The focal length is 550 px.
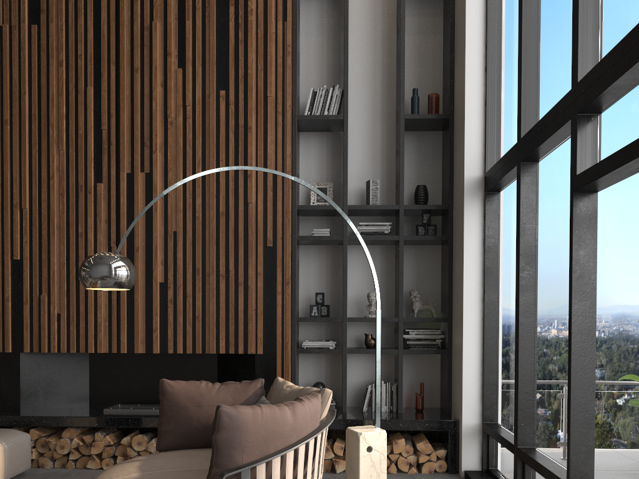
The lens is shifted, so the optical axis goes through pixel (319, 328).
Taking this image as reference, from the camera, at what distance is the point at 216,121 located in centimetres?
485

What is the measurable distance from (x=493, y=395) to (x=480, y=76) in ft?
8.61

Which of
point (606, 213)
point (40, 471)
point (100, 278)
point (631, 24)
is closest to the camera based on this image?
point (631, 24)

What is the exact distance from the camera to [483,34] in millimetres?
4486

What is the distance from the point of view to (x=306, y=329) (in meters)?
5.34

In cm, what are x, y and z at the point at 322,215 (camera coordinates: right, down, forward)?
(3, -109, 526)

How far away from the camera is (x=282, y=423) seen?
2.88 meters

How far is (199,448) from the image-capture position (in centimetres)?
384

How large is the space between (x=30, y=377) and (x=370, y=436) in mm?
3247

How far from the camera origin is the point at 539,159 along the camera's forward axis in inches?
140

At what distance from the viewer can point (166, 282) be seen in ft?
16.0

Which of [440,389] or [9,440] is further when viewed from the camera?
[440,389]

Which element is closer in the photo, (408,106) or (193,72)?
(193,72)

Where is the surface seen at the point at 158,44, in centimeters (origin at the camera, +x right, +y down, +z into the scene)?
(-142, -252, 484)

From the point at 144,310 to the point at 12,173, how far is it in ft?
5.65

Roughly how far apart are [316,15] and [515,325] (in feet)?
11.7

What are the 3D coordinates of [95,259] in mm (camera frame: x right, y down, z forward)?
(-1289, -396, 3147)

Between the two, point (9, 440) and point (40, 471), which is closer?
point (9, 440)

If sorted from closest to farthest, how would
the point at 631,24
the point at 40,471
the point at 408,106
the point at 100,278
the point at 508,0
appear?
the point at 631,24 < the point at 100,278 < the point at 508,0 < the point at 40,471 < the point at 408,106

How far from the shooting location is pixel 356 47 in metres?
5.27

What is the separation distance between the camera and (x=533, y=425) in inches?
143

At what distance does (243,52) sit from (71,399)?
359cm

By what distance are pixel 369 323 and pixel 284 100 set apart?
2171mm
